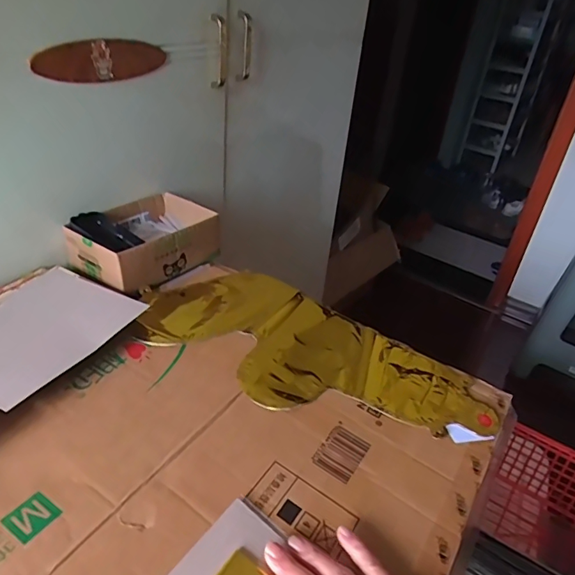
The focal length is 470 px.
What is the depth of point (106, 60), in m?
0.583
